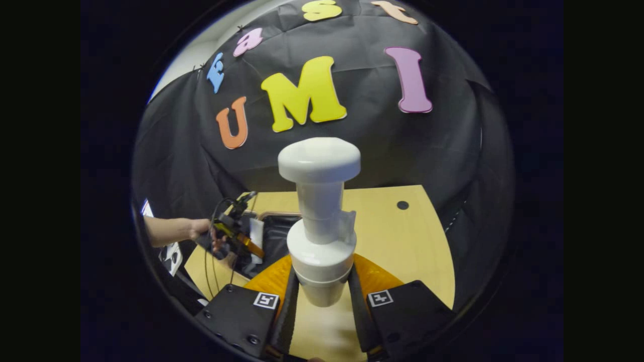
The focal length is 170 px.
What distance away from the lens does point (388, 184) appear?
2.479 ft

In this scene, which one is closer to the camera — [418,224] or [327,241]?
[327,241]

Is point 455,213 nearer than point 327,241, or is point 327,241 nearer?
point 327,241

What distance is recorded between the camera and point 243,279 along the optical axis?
464mm

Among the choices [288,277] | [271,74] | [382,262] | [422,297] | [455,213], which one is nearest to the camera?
[422,297]

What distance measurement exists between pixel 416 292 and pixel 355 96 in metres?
0.701

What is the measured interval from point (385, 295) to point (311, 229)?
0.058 m

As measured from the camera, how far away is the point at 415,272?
0.358 metres

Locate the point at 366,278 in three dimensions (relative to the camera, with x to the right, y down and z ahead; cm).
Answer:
(3.2, 6.2, 9.4)

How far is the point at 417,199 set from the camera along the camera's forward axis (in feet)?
2.017

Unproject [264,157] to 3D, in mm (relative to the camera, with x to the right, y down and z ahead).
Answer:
(-294, -244, 864)

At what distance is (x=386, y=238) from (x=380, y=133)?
18.15 inches

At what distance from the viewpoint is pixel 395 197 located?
66.1cm

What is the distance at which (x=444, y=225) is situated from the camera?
2.811ft

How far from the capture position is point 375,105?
0.531 m

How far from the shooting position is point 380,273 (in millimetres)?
98

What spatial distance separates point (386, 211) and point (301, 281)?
1.869 ft
